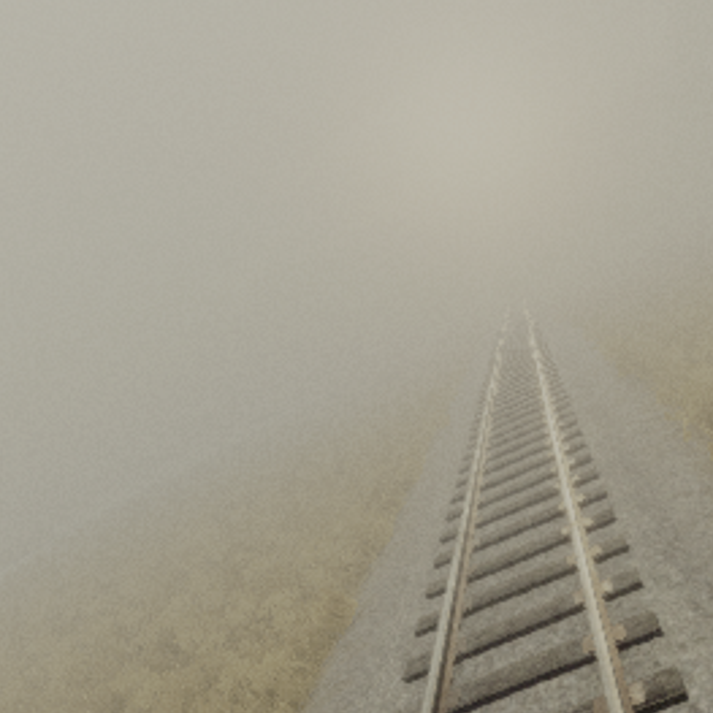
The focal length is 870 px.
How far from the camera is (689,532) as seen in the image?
10017mm

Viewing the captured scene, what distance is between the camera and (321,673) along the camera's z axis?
474 inches

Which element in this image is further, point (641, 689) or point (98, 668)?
point (98, 668)

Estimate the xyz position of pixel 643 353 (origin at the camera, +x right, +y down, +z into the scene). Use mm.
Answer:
(7582, -254, 23220)

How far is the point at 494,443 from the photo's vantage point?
1889 cm

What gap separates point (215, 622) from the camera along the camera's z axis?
54.5 ft

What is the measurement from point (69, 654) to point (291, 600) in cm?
582

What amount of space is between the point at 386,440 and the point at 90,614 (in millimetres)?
9247

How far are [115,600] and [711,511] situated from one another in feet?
57.0

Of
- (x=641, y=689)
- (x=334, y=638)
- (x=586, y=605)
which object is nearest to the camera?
(x=641, y=689)

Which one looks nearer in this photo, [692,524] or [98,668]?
[692,524]

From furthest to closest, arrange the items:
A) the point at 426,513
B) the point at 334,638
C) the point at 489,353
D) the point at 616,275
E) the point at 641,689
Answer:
the point at 616,275 → the point at 489,353 → the point at 426,513 → the point at 334,638 → the point at 641,689

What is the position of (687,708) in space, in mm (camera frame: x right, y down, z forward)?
(2286, 2311, 6625)

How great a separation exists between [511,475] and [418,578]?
3520mm

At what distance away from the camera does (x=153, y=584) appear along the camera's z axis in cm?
2311

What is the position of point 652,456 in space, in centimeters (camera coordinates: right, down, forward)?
(442, 135, 1351)

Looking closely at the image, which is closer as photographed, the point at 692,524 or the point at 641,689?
the point at 641,689

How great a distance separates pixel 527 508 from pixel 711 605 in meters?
5.23

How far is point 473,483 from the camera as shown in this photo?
600 inches

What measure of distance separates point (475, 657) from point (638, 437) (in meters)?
6.96

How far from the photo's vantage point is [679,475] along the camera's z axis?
39.5ft

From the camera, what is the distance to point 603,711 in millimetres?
6985

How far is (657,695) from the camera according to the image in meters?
6.85
